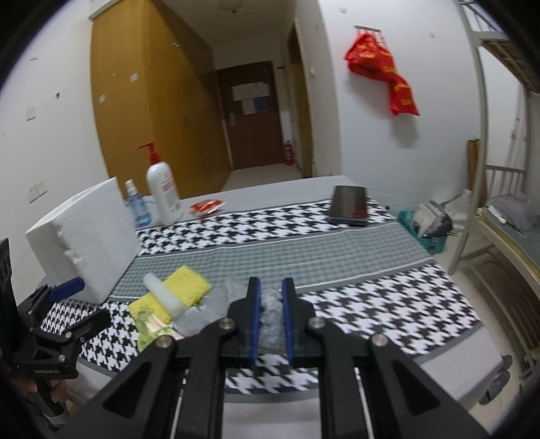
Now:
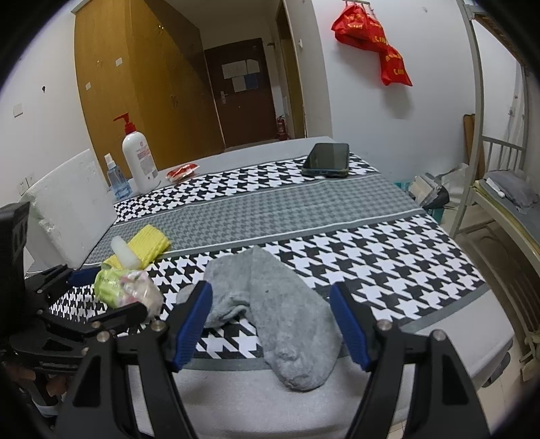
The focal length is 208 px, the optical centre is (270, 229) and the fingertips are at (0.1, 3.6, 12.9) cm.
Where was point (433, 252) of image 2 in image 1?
[439, 298]
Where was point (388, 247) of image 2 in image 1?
[404, 296]
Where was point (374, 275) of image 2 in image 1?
[394, 321]
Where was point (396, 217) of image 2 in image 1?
[410, 268]
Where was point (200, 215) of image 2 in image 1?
[235, 260]
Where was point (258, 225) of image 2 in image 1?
[294, 274]
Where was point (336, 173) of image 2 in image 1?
[358, 222]
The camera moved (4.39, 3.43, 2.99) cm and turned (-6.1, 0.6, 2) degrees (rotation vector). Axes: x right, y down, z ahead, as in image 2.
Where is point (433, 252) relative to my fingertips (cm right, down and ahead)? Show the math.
In image 1: (439, 298)
Lens distortion: too large to triangulate
Depth: about 15.6 cm
Right of the camera: about 16.0 cm
Down from the camera: about 2.2 cm
From the fingertips = (right, down, depth) - fingertips = (16.0, 2.2, 15.6) - (0.1, 3.6, 12.9) = (15.9, -1.4, 2.7) cm
Between the fingers? no
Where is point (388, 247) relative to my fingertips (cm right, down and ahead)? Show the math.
In image 1: (404, 296)
Lens distortion: too large to triangulate
Depth: about 17.5 cm
Right of the camera: about 11.3 cm
Down from the camera: about 1.7 cm
From the fingertips = (right, down, depth) - fingertips = (11.3, 1.7, 17.5) - (0.1, 3.6, 12.9) = (11.2, -1.9, 4.6) cm
Between the fingers? no
